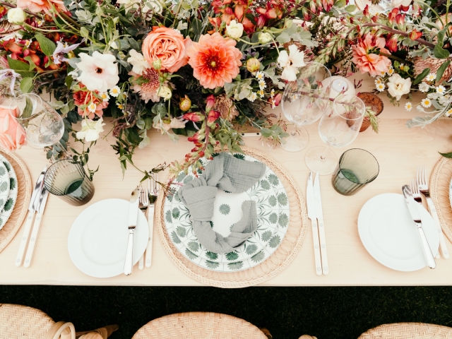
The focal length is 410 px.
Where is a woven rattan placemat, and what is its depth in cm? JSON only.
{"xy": [271, 260], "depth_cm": 86.7}
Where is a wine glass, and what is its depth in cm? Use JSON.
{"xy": [304, 103], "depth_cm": 83.0}
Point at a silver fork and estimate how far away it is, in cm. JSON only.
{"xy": [431, 207], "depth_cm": 89.5}
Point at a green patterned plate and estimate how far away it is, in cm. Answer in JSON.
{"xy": [227, 218], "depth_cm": 90.5}
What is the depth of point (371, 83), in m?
1.033
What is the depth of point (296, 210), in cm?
90.4
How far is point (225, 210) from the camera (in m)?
0.911
